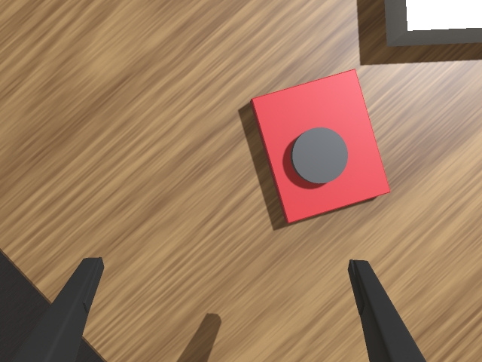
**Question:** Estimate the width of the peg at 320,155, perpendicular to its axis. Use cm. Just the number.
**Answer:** 3

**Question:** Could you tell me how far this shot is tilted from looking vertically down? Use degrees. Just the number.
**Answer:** 3

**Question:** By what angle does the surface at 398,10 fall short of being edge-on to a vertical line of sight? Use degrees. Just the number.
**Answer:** 0

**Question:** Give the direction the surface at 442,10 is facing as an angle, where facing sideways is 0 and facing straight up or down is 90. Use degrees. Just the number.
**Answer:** 90

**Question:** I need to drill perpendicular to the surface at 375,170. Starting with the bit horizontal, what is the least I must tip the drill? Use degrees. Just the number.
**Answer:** 90

